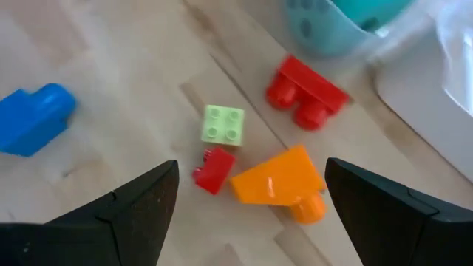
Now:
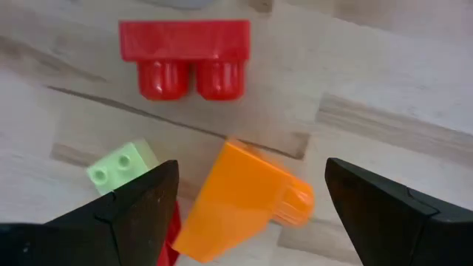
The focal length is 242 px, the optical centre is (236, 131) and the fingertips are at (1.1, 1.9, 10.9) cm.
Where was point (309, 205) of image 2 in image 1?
[319, 216]
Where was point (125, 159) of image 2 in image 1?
[235, 114]
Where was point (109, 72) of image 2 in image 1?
[248, 70]
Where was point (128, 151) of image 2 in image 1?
[239, 112]
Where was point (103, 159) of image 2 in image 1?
[221, 107]
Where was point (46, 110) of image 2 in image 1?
[197, 63]
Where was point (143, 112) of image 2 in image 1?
[250, 103]
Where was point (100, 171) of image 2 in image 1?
[218, 110]
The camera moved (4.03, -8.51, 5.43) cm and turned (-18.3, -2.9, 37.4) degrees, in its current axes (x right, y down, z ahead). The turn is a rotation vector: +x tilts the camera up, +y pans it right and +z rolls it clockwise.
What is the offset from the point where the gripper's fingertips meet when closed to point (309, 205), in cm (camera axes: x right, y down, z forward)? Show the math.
In image 1: (319, 216)
Lens distortion: small
Corrected for the turn = (319, 216) rotated by (18.3, 2.9, -37.4) degrees = (341, 71)
Disparity in y = 71 - 205 = -134 px
Pixels from centre = 71 - 131 = -60 px
Depth = (focal length × move down - pixels from centre × move ahead) / disparity = (242 × (-8.51) - (-60) × 5.43) / (-134) = (-2059.42 - (-325.8)) / (-134) = -1733.62 / (-134) = 12.9 cm
Right of the camera = (x - centre x) × depth / focal length = (309 - 236) × 12.9 / 242 = 3.9 cm
Down from the camera = (y - centre y) × depth / focal length = (205 - 131) × 12.9 / 242 = 3.9 cm
From the fingertips = (right, down, depth) - fingertips = (3.9, 3.9, 12.9) - (1.1, 1.9, 10.9) = (2.8, 2.0, 2.0) cm
Between the fingers? no
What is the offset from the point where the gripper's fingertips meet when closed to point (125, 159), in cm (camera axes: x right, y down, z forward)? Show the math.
In image 1: (235, 114)
Lens distortion: small
Corrected for the turn = (235, 114) rotated by (18.3, 2.9, -37.4) degrees = (210, 38)
Disparity in y = 38 - 159 = -121 px
Pixels from centre = 38 - 131 = -93 px
Depth = (focal length × move down - pixels from centre × move ahead) / disparity = (242 × (-8.51) - (-93) × 5.43) / (-121) = (-2059.42 - (-504.99)) / (-121) = -1554.43 / (-121) = 12.8 cm
Right of the camera = (x - centre x) × depth / focal length = (125 - 236) × 12.8 / 242 = -5.9 cm
Down from the camera = (y - centre y) × depth / focal length = (159 - 131) × 12.8 / 242 = 1.5 cm
From the fingertips = (right, down, depth) - fingertips = (-5.9, 1.5, 12.8) - (1.1, 1.9, 10.9) = (-7.0, -0.4, 1.9) cm
Between the fingers? no
